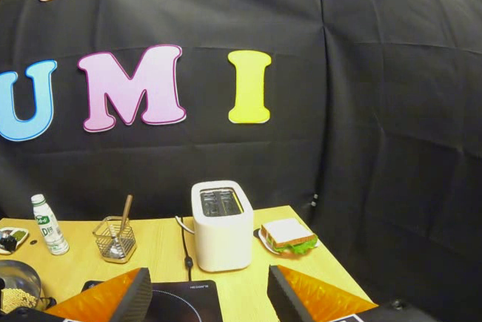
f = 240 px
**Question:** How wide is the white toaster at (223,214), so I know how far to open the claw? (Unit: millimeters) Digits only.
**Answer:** 119

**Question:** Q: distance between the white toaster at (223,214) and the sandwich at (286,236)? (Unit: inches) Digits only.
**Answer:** 7.3

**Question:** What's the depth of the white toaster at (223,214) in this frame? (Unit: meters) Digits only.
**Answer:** 0.492

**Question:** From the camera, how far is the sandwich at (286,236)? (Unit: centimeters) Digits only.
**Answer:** 54.0

